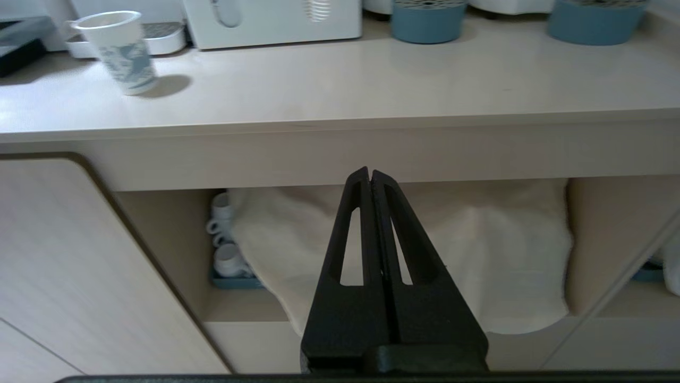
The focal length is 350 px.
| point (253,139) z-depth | 41.3 cm. |
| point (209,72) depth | 51.1 cm. |
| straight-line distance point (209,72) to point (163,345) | 63.5 cm. |
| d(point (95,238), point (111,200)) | 9.1 cm. |
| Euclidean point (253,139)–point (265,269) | 38.5 cm. |
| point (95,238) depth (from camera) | 52.9 cm. |
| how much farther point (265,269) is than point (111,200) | 23.5 cm. |
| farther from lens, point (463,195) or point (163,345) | Point (163,345). |
